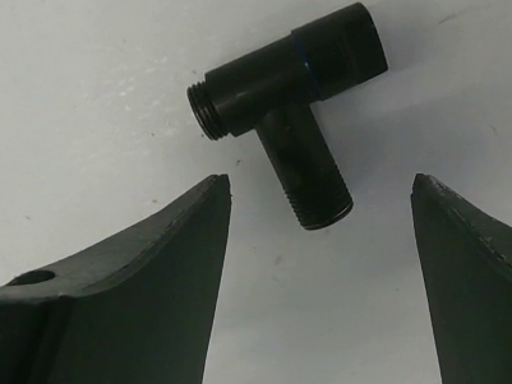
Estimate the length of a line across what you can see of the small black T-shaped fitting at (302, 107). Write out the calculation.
Real span ~ 6.1 cm
Edges: (272, 44), (352, 208)
Span in the image = sqrt((352 - 272)**2 + (208 - 44)**2) = 182 px
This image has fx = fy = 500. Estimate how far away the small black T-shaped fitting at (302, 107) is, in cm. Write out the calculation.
Distance from the camera = focal length * real span / span in the image = 500 * 6.1 / 182 = 16.8 cm
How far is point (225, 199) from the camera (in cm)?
14.2
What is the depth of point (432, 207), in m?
0.12
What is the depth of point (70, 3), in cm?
17.0
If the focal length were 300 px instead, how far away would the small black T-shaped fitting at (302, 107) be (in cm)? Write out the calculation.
Distance from the camera = focal length * real span / span in the image = 300 * 6.1 / 182 = 10.1 cm
